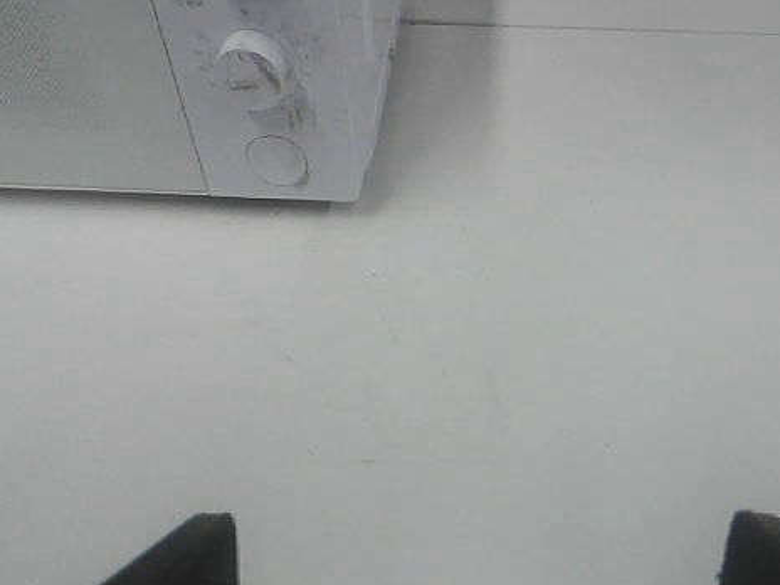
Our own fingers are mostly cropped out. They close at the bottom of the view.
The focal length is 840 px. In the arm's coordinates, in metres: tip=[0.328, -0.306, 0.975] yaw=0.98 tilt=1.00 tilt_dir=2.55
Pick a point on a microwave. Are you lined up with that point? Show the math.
Microwave: pixel (189, 89)
Going straight down, the gripper lands: below the image
Offset right in the image ≈ -0.153 m
Offset up in the image ≈ 0.348 m
Image right, in the arm's axes = (cos(yaw), sin(yaw)) = (cos(0.98), sin(0.98)) = (0.557, 0.830)
Image up, in the arm's axes = (-sin(yaw), cos(yaw)) = (-0.830, 0.557)
Move = offset right × image right + offset up × image up = -0.153 × (0.557, 0.830) + 0.348 × (-0.830, 0.557) = (-0.374, 0.067) m
New position = tip + move = (0.328, -0.306) + (-0.374, 0.067) = (-0.046, -0.239) m
Distance to move = √((-0.374)² + 0.067²) = 0.380 m
Lined up (within 0.02 m)? 0.380 ≥ 0.02, so no
